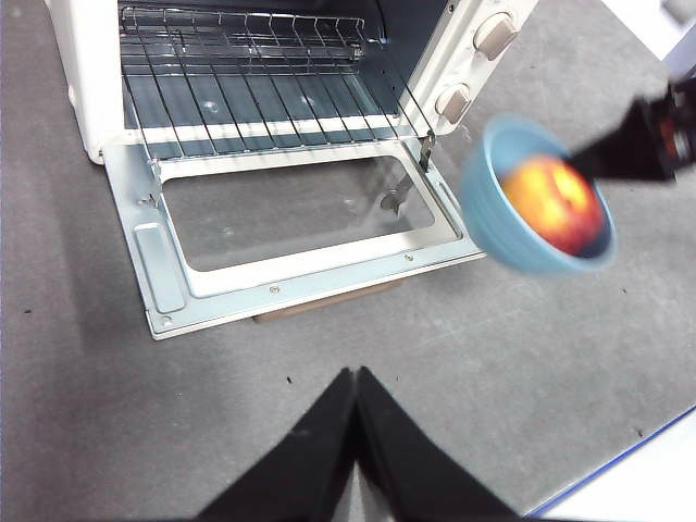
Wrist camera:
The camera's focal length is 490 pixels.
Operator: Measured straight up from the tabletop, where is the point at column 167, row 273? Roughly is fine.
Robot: 40 millimeters
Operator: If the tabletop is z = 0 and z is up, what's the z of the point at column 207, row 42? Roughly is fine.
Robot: 33 millimeters
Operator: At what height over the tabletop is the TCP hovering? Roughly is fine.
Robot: 239 millimeters
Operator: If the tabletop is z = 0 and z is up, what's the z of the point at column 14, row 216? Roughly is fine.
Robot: 0 millimeters
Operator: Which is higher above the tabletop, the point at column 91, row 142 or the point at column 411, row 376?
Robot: the point at column 91, row 142
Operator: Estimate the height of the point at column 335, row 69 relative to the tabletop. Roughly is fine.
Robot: 27 millimeters
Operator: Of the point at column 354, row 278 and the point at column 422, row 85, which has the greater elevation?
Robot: the point at column 422, row 85
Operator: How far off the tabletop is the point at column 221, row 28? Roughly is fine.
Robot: 39 millimeters
